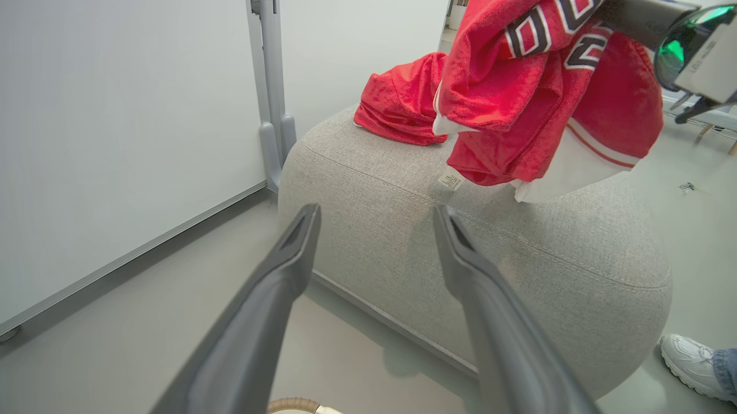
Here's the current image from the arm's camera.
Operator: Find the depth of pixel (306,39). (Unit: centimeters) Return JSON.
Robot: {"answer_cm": 68.6}
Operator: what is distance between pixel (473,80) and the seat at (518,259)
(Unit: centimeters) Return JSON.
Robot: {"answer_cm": 21.9}
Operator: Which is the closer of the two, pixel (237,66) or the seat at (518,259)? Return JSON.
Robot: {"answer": "seat at (518,259)"}
